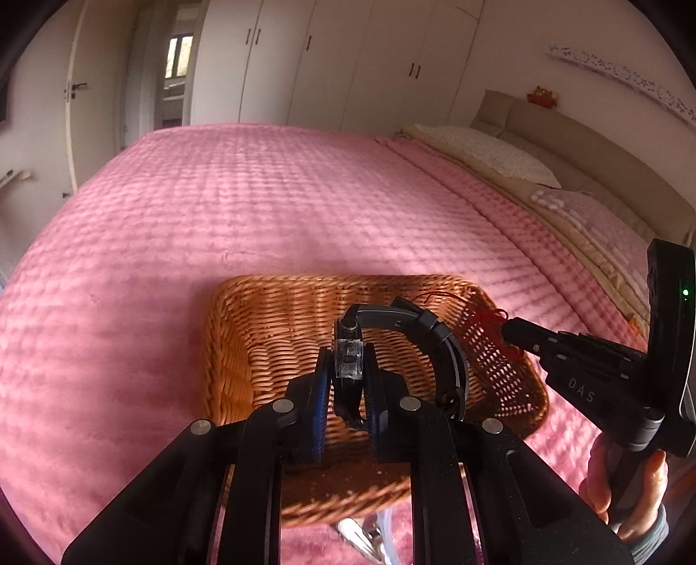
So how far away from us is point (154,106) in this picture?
85 inches
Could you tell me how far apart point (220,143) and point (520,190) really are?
41 inches
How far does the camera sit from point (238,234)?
14 inches
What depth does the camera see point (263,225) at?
15 inches
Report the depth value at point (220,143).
27 inches
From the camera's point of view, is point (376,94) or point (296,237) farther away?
point (376,94)
